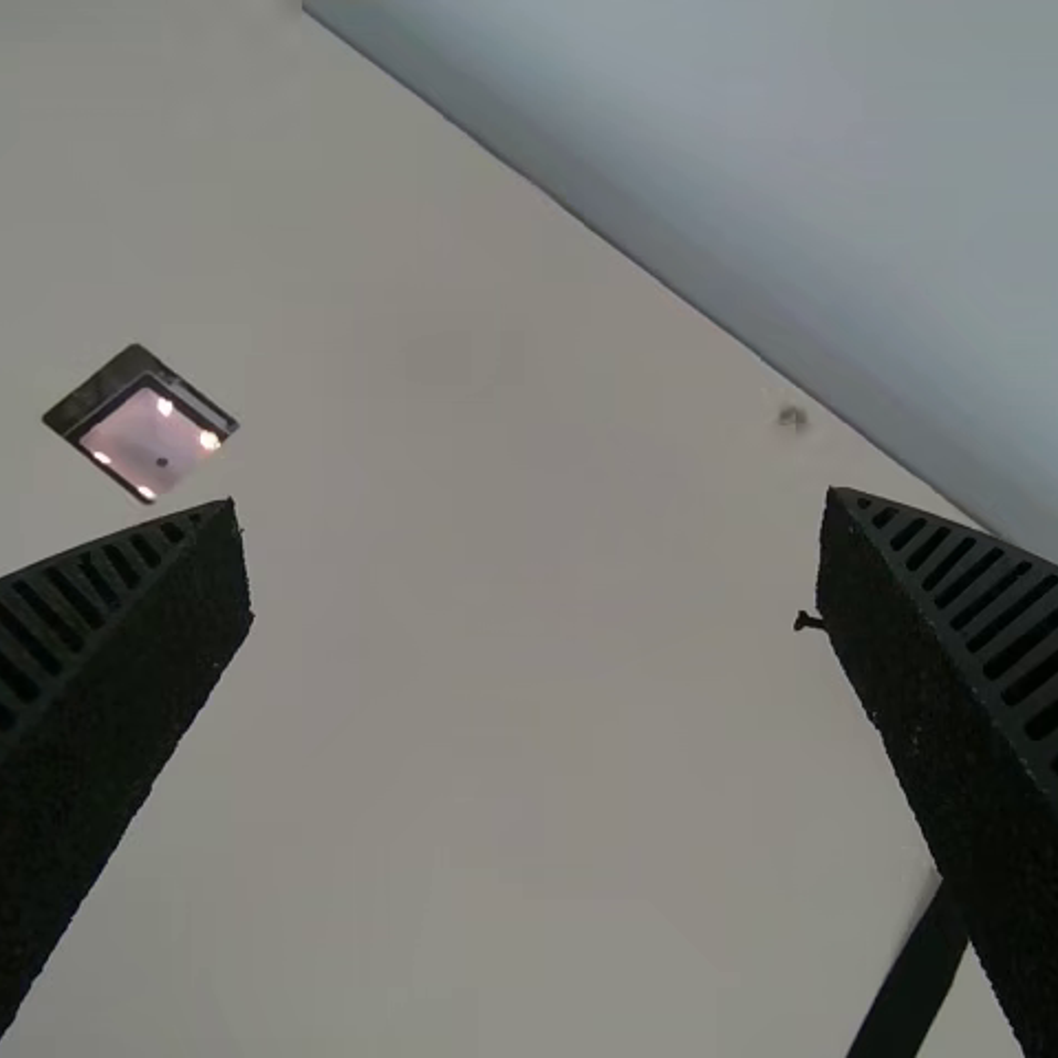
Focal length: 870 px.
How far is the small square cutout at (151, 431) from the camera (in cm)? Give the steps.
Real span ≈ 6.2 cm
Edge pixels: (90, 379), (194, 468)
Span in the image = √((194 − 90)² + (468 − 379)²) = 137 px
Distance from the camera = focal length × real span ÷ span in the image = 870 × 6.2 ÷ 137 = 39.4 cm
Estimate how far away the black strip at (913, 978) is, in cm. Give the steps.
Real span ≈ 2.6 cm
Edge pixels: (890, 967), (946, 995)
Span in the image = √((946 − 890)² + (995 − 967)²) = 63 px
Distance from the camera = focal length × real span ÷ span in the image = 870 × 2.6 ÷ 63 = 35.9 cm
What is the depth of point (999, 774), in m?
0.076
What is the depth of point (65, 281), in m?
0.389
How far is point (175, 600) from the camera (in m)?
0.103
